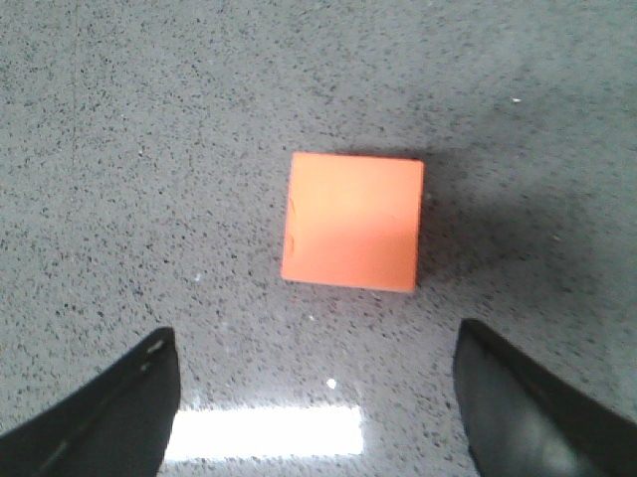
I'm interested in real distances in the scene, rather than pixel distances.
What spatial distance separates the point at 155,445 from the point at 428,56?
0.868ft

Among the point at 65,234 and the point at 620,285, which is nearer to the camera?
the point at 620,285

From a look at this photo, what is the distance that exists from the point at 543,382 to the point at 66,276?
11.27 inches

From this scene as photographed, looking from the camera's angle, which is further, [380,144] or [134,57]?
[134,57]

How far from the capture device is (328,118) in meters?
0.296

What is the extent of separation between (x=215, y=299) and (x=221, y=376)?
0.043 meters

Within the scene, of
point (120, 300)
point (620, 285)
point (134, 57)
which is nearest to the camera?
point (620, 285)

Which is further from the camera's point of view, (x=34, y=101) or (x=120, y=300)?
(x=34, y=101)

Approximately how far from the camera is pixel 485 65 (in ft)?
0.955

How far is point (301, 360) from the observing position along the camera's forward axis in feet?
0.909

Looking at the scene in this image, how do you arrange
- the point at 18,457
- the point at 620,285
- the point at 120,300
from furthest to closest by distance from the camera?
the point at 120,300 → the point at 620,285 → the point at 18,457

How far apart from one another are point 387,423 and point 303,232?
0.121 metres

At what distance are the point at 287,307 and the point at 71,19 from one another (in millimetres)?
238

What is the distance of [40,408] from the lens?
289 mm

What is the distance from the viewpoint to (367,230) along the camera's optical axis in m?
0.223

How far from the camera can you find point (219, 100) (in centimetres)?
30.6

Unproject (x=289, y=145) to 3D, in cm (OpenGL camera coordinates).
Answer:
(-1.6, 4.9, -29.7)

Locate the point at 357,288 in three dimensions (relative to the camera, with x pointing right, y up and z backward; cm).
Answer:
(2.4, -3.5, -27.9)

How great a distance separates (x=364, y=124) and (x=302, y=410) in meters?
0.169

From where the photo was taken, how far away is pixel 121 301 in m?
0.293

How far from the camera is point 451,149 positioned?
285 mm

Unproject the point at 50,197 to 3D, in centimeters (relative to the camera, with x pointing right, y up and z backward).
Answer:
(-16.5, 1.9, -30.8)

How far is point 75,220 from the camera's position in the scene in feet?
0.998
